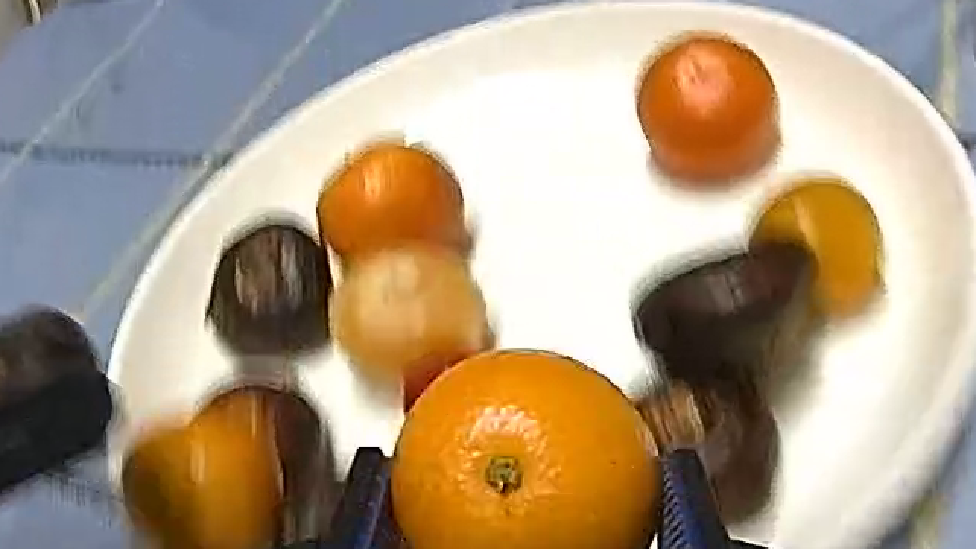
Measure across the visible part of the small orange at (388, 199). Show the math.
True size: about 4.4 cm
Edges: (319, 206), (461, 192)
Apparent size = sqrt((461 - 319)^2 + (206 - 192)^2) = 143 px
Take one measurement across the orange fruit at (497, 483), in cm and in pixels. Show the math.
True size: about 3.5 cm
Edges: (391, 483), (657, 483)
Apparent size = 657 - 391 = 266 px
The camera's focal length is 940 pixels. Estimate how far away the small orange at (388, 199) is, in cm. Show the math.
Distance = focal length * true size / apparent size = 940 * 4.4 / 143 = 28.9 cm
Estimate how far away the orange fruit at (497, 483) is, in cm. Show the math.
Distance = focal length * true size / apparent size = 940 * 3.5 / 266 = 12.4 cm
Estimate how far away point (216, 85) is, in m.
0.467
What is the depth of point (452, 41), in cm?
35.6
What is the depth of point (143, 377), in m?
0.270
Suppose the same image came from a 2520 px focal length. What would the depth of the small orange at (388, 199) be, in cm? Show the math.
Distance = focal length * true size / apparent size = 2520 * 4.4 / 143 = 77.5 cm
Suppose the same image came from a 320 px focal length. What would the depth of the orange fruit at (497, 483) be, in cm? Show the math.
Distance = focal length * true size / apparent size = 320 * 3.5 / 266 = 4.2 cm
